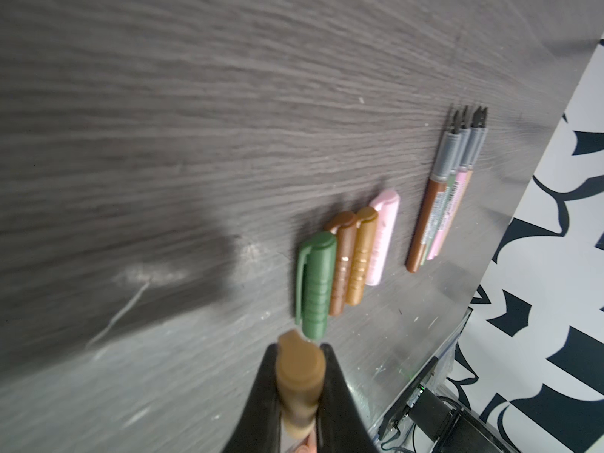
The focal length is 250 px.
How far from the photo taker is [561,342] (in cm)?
57.9

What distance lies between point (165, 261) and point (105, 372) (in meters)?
0.04

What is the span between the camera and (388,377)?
0.36m

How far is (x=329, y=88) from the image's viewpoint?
0.09m

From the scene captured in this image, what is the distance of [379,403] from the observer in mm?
388

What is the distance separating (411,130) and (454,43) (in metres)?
0.05

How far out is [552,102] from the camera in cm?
36.3

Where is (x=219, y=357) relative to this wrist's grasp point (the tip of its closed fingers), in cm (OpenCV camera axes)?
(-3.4, 0.7, 1.8)

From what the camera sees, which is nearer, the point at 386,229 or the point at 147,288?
the point at 147,288

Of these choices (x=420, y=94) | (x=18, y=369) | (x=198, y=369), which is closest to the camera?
(x=18, y=369)

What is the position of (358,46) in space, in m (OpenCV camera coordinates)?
(0.021, -0.064, 0.094)

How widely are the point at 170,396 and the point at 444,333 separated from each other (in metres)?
0.59

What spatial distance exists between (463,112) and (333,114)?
0.409ft

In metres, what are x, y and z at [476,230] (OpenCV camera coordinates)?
(0.243, 0.005, 0.359)

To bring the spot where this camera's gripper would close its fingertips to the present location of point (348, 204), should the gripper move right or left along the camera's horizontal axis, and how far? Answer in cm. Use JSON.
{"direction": "right", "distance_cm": 2.7}

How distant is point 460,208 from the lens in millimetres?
269

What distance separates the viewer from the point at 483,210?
338 mm

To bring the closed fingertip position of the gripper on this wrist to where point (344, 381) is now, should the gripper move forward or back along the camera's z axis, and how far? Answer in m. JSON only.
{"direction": "back", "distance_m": 0.020}

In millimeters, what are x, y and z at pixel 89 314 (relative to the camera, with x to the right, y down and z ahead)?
(-60, 23, 71)

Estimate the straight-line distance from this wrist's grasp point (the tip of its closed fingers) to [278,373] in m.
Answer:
0.03

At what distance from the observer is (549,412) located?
624 millimetres

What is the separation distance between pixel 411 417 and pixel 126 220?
61.1cm

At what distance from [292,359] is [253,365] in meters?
0.08

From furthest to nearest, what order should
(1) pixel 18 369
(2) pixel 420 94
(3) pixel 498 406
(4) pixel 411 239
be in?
(3) pixel 498 406, (4) pixel 411 239, (2) pixel 420 94, (1) pixel 18 369

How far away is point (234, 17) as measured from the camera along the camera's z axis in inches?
2.51

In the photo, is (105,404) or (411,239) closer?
(105,404)

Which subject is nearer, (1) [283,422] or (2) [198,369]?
(1) [283,422]
